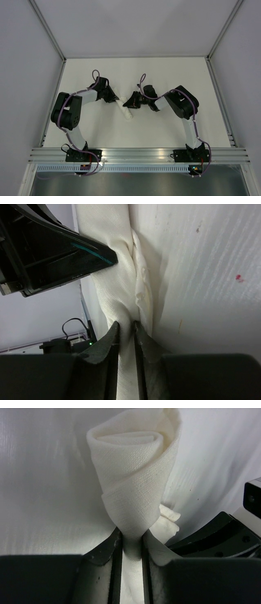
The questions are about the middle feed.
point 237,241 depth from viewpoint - 2.2 in
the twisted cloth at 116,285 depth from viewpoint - 5.4 in
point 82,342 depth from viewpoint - 18.7 in
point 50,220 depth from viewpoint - 6.1 in
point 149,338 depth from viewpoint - 4.0 in
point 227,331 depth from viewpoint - 2.6 in
